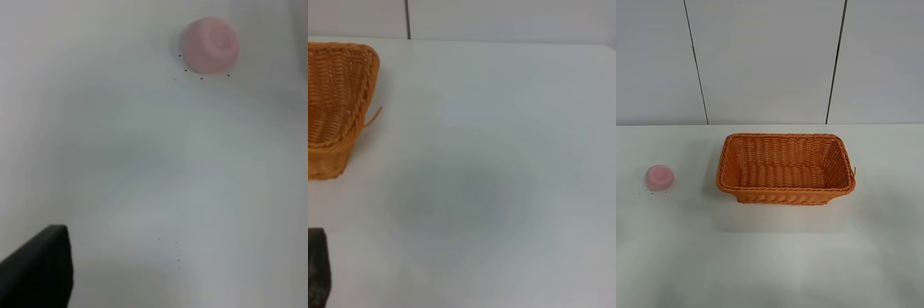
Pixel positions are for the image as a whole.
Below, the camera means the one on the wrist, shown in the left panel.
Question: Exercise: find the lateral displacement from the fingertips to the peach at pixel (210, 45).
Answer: right by 0.041 m

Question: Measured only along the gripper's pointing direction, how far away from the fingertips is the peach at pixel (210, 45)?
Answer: 0.343 m

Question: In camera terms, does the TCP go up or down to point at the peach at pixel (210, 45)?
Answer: up

